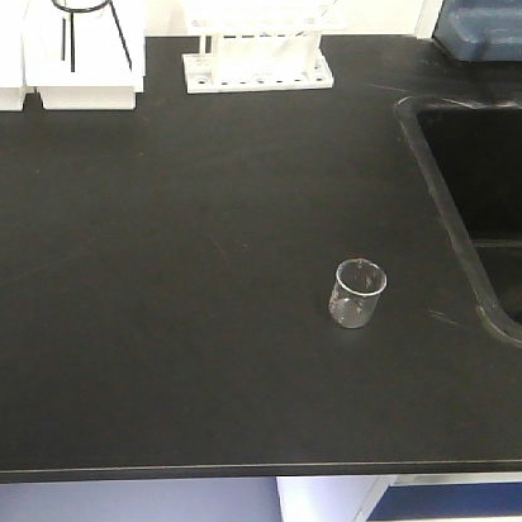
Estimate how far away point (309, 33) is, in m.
0.876
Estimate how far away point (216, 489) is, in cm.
133.2
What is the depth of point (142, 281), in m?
0.689
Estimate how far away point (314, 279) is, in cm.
68.4
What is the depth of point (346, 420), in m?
0.581
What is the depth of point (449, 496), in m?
0.678
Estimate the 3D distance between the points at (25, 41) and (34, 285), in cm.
37.0
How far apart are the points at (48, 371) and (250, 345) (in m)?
0.202
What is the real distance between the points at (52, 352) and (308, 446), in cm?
26.4
